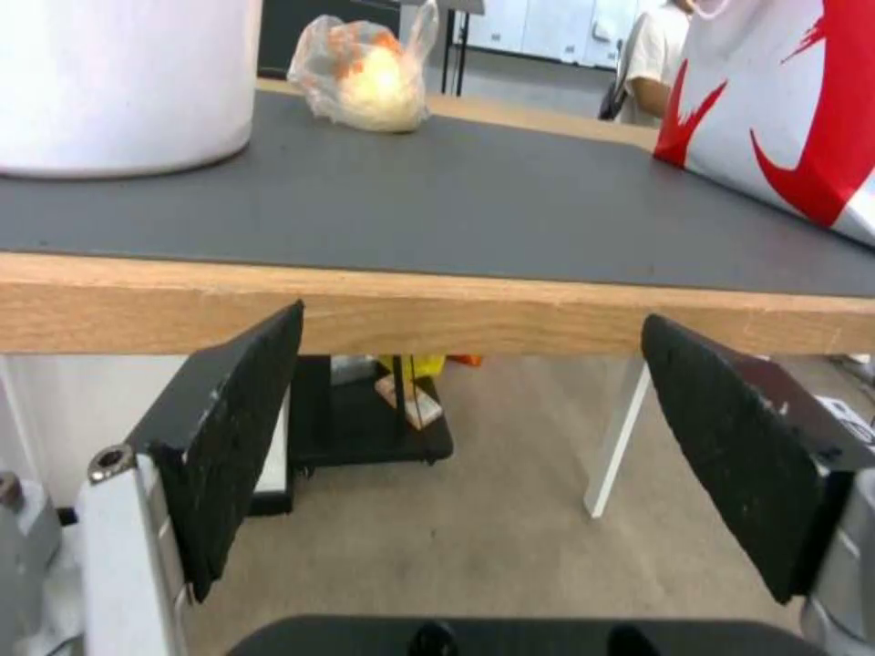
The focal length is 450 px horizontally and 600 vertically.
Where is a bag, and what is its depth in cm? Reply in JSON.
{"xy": [360, 80], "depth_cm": 38.6}
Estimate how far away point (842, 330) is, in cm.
25.8
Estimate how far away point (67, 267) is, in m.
0.161
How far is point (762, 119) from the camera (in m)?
0.403
